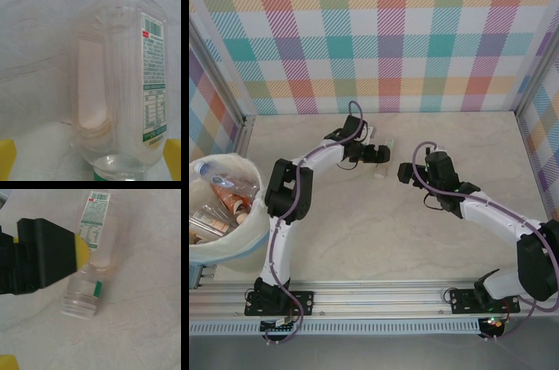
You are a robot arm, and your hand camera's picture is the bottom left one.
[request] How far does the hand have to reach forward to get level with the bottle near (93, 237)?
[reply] Counting only the direction the gripper points, the bottle near (93, 237) is ahead of the jaw tips by 18.7 cm.
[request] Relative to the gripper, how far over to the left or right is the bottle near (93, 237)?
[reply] Measured left/right from the fingertips, the bottle near (93, 237) sits 3.7 cm left.
